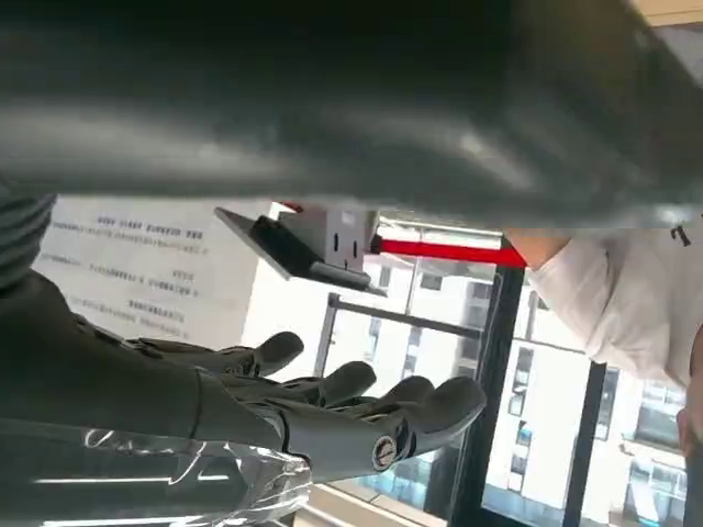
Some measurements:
**Question:** Which is closer: the spot at (341, 242), the spot at (175, 238)?
**Answer:** the spot at (341, 242)

**Question:** Quick one: depth of the spot at (120, 273)? A rough figure will do.
**Answer:** roughly 3.7 meters

**Question:** Find the distance between the spot at (401, 324) and the camera. A rough figure will do.
**Answer:** roughly 3.9 meters

